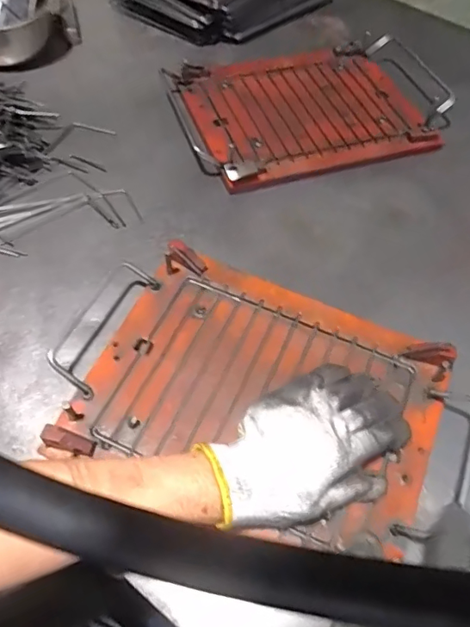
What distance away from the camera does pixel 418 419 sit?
448mm

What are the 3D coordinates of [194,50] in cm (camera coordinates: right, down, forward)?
(-6.0, -39.6, 76.9)

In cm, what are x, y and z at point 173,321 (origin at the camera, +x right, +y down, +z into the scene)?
(-6.0, 0.8, 49.9)

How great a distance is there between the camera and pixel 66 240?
0.56 meters

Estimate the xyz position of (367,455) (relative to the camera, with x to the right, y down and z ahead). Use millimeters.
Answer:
(103, 111, 394)

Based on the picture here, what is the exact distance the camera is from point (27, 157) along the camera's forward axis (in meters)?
0.60

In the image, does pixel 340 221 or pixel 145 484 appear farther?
pixel 340 221

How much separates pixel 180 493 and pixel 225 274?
0.25 metres

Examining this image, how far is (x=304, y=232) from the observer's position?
57.4 centimetres

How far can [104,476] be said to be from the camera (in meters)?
0.33

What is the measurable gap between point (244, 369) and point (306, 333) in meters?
0.07

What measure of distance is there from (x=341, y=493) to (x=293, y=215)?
0.32 meters

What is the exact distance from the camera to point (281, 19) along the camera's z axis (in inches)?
31.55

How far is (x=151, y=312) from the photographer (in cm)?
50.4

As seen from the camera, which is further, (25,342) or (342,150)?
(342,150)

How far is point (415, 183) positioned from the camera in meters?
0.63

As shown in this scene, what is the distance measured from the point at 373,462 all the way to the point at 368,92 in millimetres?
535

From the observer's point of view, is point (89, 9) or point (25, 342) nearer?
point (25, 342)

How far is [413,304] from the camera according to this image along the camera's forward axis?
1.754 feet

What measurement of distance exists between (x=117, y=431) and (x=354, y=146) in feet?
1.48

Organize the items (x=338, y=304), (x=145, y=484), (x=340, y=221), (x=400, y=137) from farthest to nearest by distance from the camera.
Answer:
1. (x=400, y=137)
2. (x=340, y=221)
3. (x=338, y=304)
4. (x=145, y=484)

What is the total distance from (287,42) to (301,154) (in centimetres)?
28.5

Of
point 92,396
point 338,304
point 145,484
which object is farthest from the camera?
point 338,304
